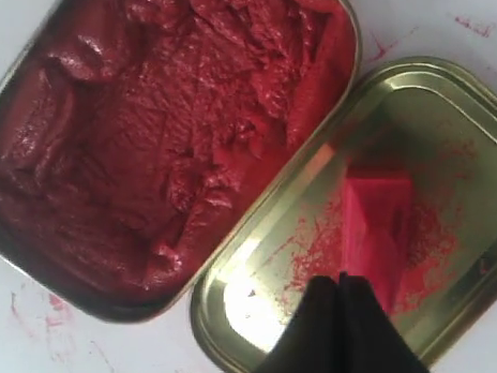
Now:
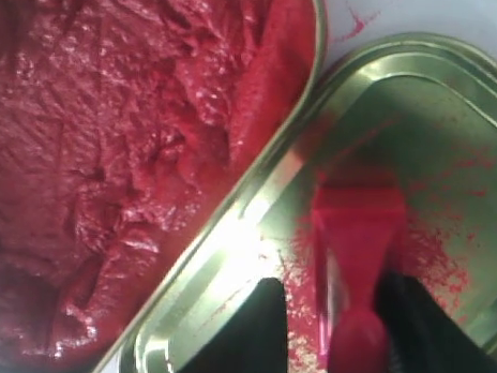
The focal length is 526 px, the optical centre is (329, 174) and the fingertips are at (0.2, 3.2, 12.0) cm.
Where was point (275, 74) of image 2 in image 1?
[323, 82]
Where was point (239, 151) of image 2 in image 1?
[294, 136]
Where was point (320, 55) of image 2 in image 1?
[356, 70]
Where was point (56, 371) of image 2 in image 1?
[147, 297]
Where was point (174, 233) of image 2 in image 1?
[244, 193]
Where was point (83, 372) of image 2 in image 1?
[168, 297]
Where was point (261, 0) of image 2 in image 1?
[316, 31]
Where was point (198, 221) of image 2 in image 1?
[262, 185]
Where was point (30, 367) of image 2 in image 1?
[128, 293]
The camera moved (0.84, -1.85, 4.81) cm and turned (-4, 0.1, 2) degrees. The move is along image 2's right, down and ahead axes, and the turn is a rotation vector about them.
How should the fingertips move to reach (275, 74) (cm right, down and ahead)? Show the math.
In image 1: (323, 82)
Lens distortion: small
Without the rotation = (323, 82) rotated by (4, -0.1, -2) degrees = (318, 44)
Parallax in x = 318 - 275 = 43 px
Pixels from centre = 318 - 329 = -11 px
Depth = (focal length · move right - pixels from centre · move ahead) / parallax = (526 · 0.84 - (-11) · 4.81) / 43 = (441.84 - (-52.91)) / 43 = 494.75 / 43 = 11.5 cm
Right of the camera = (x - centre x) · depth / focal length = (275 - 329) · 11.5 / 526 = -1.2 cm
Down from the camera = (y - centre y) · depth / focal length = (74 - 174) · 11.5 / 526 = -2.2 cm
From the fingertips = (right, down, depth) - fingertips = (-1.2, -2.2, 11.5) - (0.2, 3.2, 12.0) = (-1.4, -5.4, -0.5) cm
Is that point where the fingertips would close? no
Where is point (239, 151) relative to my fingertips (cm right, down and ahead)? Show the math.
In image 1: (294, 136)
Lens distortion: small
Without the rotation = (294, 136) rotated by (4, -0.1, -2) degrees = (291, 100)
Parallax in x = 291 - 239 = 52 px
Pixels from centre = 291 - 329 = -38 px
Depth = (focal length · move right - pixels from centre · move ahead) / parallax = (526 · 0.84 - (-38) · 4.81) / 52 = (441.84 - (-182.78)) / 52 = 624.62 / 52 = 12.0 cm
Right of the camera = (x - centre x) · depth / focal length = (239 - 329) · 12.0 / 526 = -2.1 cm
Down from the camera = (y - centre y) · depth / focal length = (151 - 174) · 12.0 / 526 = -0.5 cm
From the fingertips = (right, down, depth) - fingertips = (-2.1, -0.5, 12.0) - (0.2, 3.2, 12.0) = (-2.3, -3.7, 0.0) cm
Is that point where the fingertips would close? no
